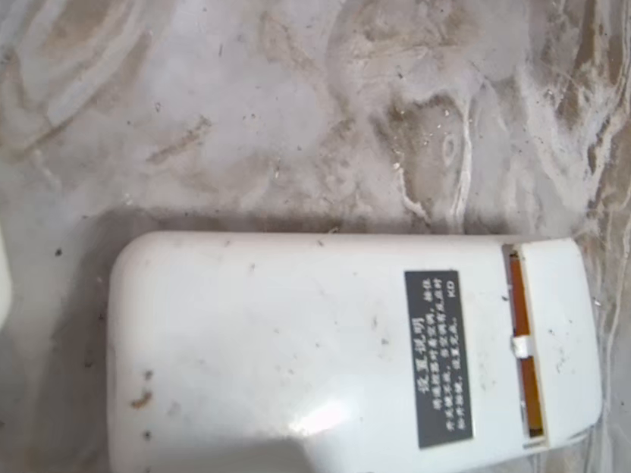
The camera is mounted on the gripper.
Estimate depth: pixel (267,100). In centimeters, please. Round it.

Approximately 13 centimeters.

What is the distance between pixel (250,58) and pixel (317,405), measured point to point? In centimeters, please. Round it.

approx 8 centimeters

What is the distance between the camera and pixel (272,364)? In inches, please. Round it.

4 inches or so.

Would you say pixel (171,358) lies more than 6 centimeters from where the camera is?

yes

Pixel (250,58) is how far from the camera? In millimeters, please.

131 millimeters, roughly.

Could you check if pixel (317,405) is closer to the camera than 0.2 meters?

yes

